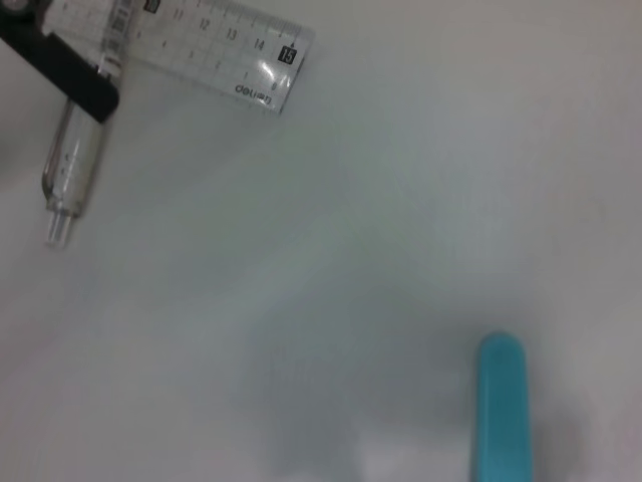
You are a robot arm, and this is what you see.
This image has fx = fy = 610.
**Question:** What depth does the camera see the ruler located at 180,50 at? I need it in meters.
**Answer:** 0.207 m

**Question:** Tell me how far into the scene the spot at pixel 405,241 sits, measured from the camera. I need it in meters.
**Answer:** 0.202 m

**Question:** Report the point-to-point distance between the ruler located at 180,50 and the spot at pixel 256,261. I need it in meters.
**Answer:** 0.076 m

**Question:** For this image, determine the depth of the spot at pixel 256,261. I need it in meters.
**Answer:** 0.204 m

